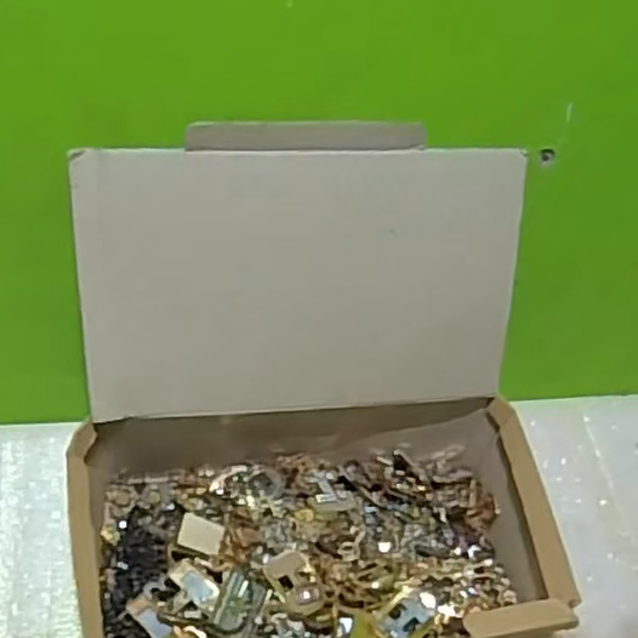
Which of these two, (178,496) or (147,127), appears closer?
(147,127)

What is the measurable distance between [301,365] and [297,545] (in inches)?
5.31

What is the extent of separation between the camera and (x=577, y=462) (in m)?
0.75

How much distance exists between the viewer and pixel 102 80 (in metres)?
0.51

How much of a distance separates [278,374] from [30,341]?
0.20m

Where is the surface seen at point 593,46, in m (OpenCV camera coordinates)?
(0.176, -0.171, 0.558)

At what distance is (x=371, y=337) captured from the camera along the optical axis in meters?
0.63

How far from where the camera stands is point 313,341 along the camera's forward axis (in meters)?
0.62

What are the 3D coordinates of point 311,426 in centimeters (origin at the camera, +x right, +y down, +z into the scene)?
(-0.7, 8.9, 66.7)

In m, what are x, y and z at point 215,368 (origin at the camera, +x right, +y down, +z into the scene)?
(-0.076, 0.038, 0.604)

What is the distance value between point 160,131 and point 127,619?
1.058 ft

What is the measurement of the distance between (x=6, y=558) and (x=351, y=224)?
0.37 metres

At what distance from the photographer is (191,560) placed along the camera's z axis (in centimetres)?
57.9

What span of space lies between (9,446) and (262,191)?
31.9cm

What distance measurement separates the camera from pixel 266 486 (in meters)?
0.65

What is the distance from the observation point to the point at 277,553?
1.946 ft

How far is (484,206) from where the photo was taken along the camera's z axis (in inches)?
23.68

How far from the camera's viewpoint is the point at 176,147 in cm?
55.3

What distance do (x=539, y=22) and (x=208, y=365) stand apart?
314 mm

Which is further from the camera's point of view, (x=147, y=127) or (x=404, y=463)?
(x=404, y=463)
